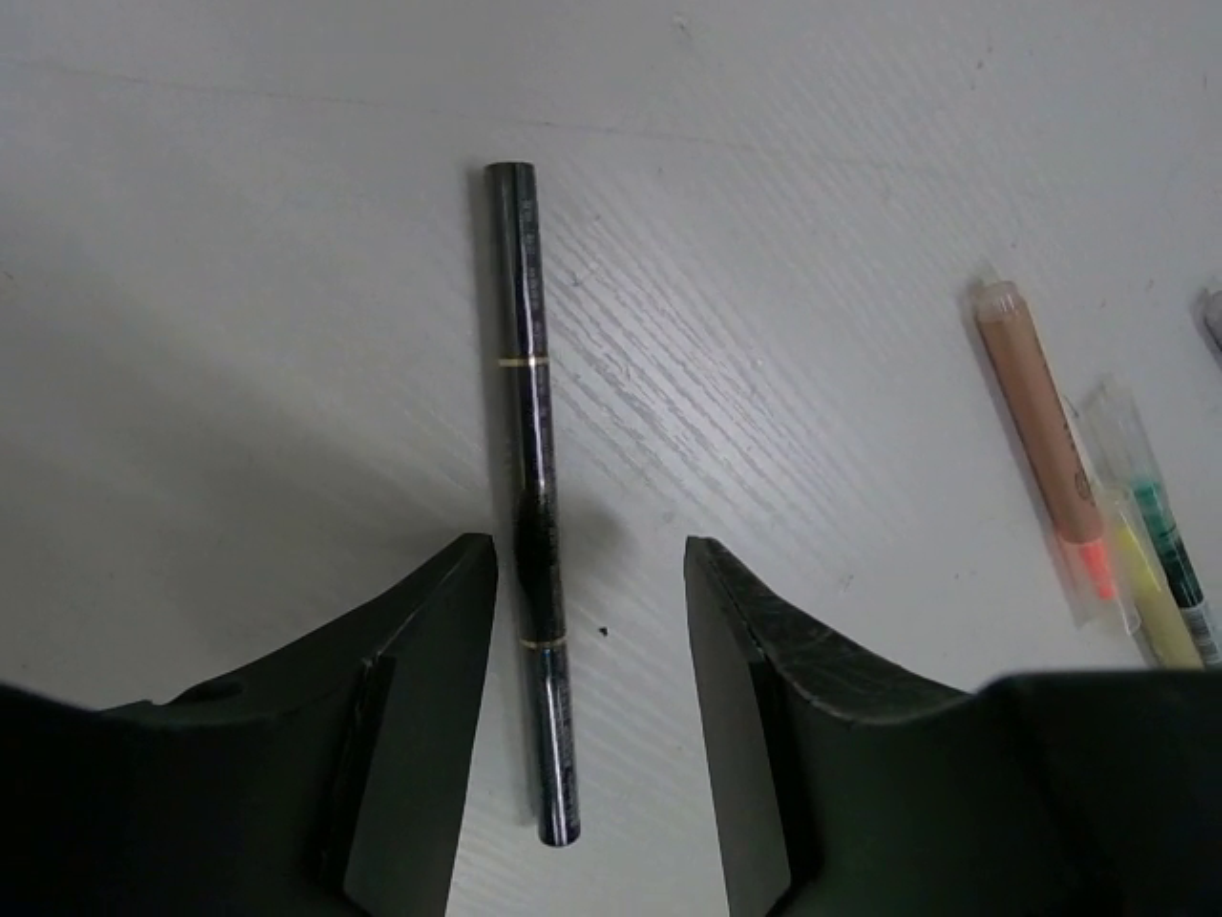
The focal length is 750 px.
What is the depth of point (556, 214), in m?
0.146
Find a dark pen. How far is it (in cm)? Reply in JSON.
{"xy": [527, 478], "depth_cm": 14.8}
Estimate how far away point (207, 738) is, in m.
0.047
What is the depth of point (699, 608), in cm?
12.5
